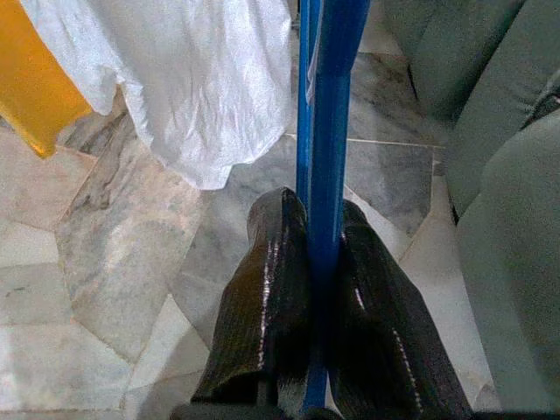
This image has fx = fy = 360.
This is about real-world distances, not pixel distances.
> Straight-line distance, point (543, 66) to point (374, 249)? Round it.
0.56 m.
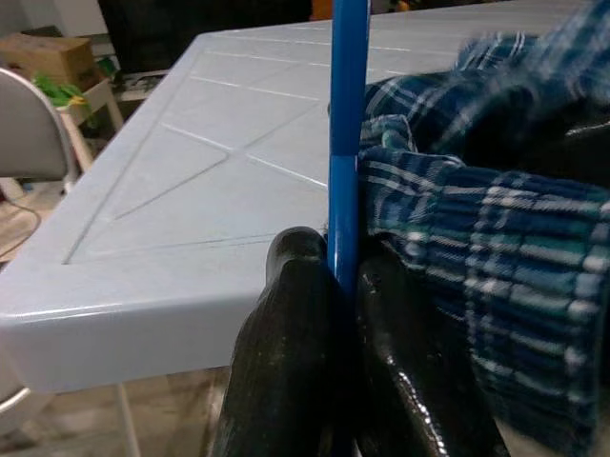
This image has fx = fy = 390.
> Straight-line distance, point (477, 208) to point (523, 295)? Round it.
0.02 m.
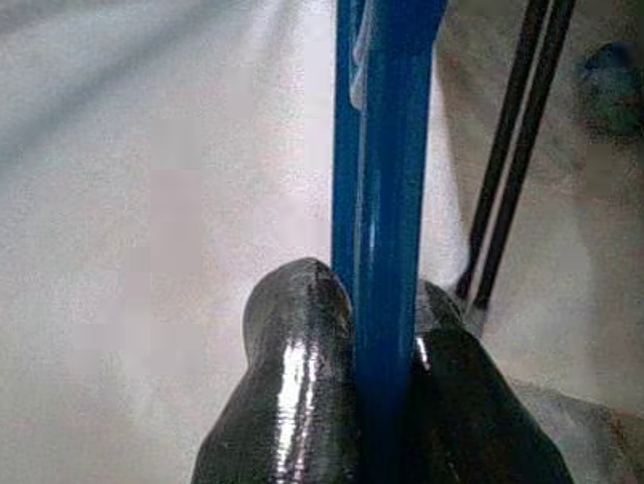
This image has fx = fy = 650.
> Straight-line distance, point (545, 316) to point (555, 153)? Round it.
0.25 m.
